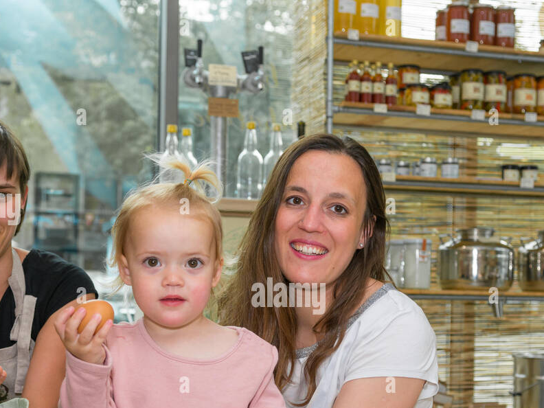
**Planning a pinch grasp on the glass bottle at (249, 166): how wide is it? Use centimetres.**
8.0 cm

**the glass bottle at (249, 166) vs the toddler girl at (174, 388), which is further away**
the glass bottle

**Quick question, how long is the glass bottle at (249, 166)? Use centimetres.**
23.1 cm

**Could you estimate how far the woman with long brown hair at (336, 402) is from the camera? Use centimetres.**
214.1 cm

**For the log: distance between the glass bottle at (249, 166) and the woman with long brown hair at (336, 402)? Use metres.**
1.787 m

